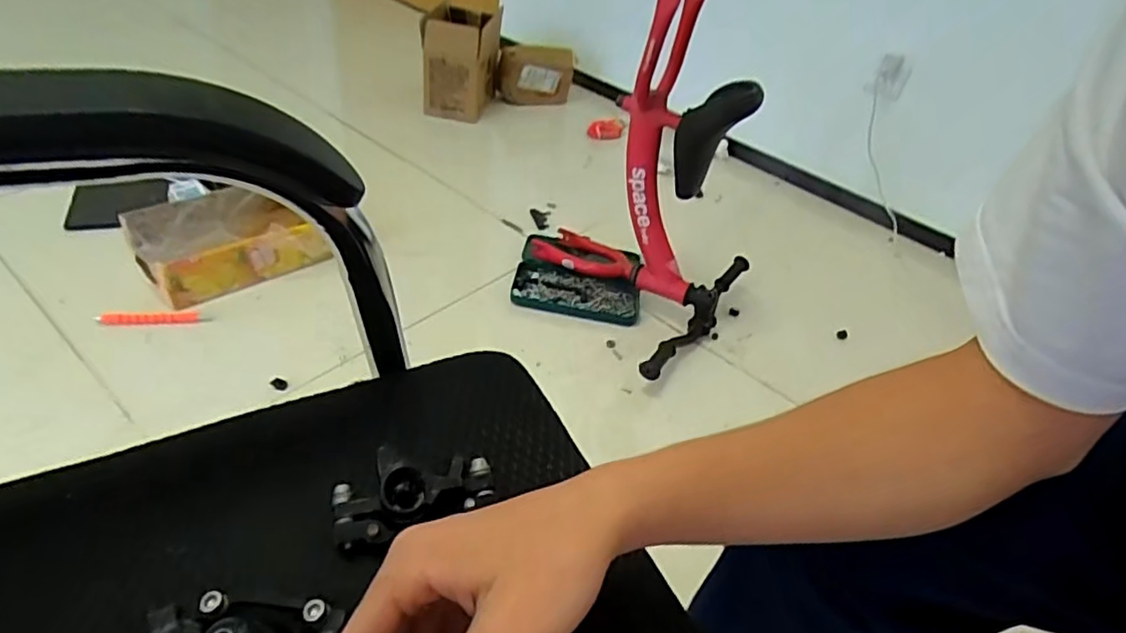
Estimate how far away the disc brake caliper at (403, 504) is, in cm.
34.4
